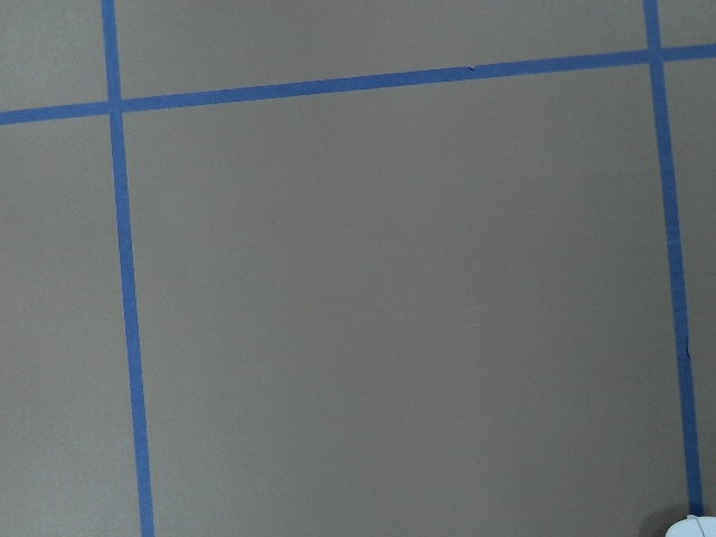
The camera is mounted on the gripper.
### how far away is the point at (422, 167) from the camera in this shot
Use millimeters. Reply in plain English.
Somewhere near 383 mm.

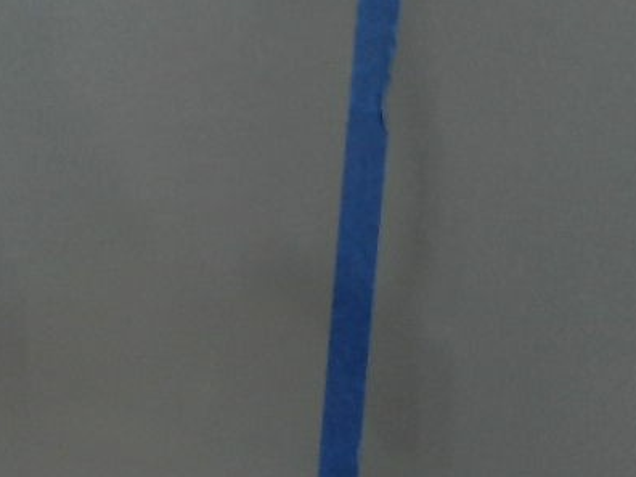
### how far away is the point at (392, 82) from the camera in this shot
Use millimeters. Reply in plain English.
Somewhere near 184 mm.

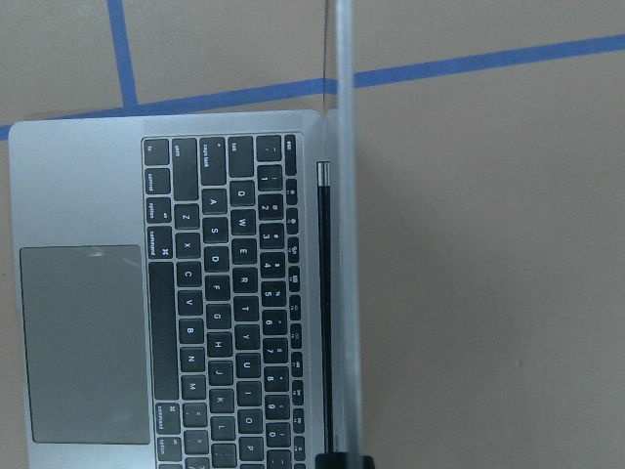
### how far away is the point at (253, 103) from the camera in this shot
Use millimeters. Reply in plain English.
Somewhere near 307 mm.

